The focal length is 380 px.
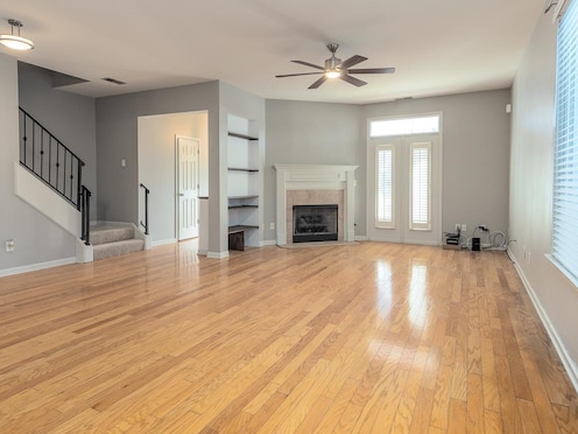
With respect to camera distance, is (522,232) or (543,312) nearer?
(543,312)

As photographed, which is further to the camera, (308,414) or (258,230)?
(258,230)

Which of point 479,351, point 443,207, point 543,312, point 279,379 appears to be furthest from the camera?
point 443,207

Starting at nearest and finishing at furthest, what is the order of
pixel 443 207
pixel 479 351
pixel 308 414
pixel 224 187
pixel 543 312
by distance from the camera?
pixel 308 414 → pixel 479 351 → pixel 543 312 → pixel 224 187 → pixel 443 207

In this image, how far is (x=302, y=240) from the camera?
297 inches

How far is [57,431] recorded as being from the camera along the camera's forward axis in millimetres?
1788

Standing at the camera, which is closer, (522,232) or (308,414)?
(308,414)

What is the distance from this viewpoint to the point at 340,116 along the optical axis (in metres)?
7.86

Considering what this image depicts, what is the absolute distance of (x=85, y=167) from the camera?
7.04 metres

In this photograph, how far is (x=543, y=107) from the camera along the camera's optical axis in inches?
136

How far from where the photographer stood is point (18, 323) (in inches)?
126

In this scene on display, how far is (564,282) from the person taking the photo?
105 inches

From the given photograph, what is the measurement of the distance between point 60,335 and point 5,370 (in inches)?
22.5

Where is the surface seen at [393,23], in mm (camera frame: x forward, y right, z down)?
(3988, 1106, -2052)

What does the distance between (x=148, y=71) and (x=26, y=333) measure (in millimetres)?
3990

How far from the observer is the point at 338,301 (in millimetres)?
3852

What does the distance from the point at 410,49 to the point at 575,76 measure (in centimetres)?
257

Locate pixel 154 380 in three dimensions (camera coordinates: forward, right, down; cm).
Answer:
(226, -81, 98)

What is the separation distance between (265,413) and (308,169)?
230 inches

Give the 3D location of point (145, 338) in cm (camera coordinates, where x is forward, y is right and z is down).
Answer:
(288, -111, 93)

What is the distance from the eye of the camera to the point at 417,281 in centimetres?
465

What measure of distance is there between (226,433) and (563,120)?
3.02 meters

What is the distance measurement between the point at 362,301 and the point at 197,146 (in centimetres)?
606
